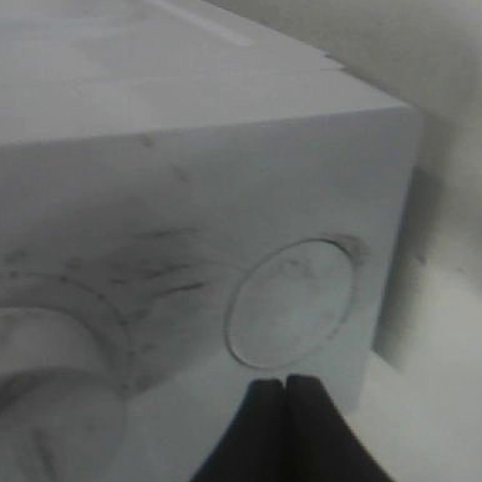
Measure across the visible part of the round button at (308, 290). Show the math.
True span ≈ 3.5 cm
Edge pixels: (231, 349), (350, 259)
Span in pixels = √((350 − 231)² + (349 − 259)²) = 149 px
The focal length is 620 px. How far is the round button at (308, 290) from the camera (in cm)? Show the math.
Depth = focal length × true span ÷ span in pixels = 620 × 3.5 ÷ 149 = 14.6 cm
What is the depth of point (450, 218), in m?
0.160
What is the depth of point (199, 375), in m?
0.140
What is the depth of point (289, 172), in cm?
12.5
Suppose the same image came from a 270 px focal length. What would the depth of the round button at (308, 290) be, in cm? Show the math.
Depth = focal length × true span ÷ span in pixels = 270 × 3.5 ÷ 149 = 6.3 cm
